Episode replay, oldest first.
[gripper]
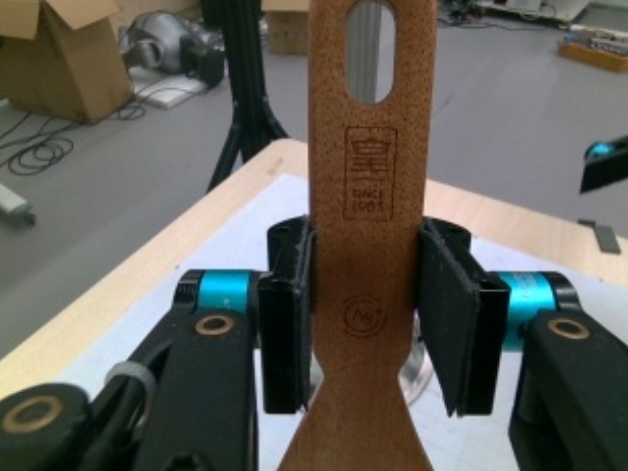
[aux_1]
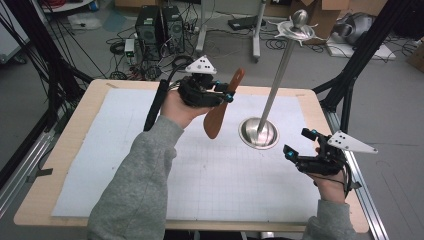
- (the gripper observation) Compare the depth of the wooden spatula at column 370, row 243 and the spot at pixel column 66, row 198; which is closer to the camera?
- the wooden spatula at column 370, row 243
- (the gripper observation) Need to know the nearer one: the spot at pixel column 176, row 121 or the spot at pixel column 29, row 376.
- the spot at pixel column 29, row 376
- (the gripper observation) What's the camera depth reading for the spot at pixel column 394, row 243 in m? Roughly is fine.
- 0.1 metres
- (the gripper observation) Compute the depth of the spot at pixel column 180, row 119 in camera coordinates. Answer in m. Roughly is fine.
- 2.0 metres
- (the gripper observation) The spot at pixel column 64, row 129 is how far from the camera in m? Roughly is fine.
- 1.9 metres
